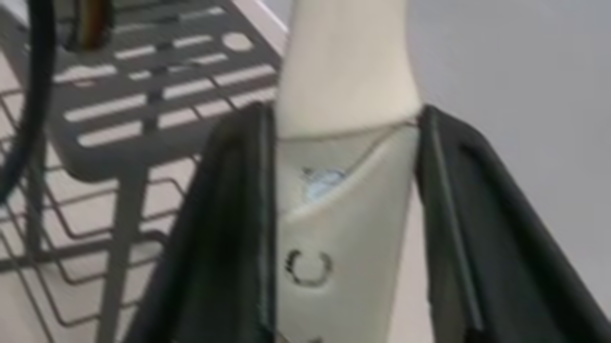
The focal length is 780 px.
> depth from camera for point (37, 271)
0.548 m
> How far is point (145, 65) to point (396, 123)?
0.308 m
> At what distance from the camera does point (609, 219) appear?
0.625 m
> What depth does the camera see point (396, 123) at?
0.116 m
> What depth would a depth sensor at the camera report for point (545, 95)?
0.656 m
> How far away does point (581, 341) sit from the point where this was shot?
0.083 m
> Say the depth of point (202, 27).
0.441 m
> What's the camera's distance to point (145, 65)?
0.404 m
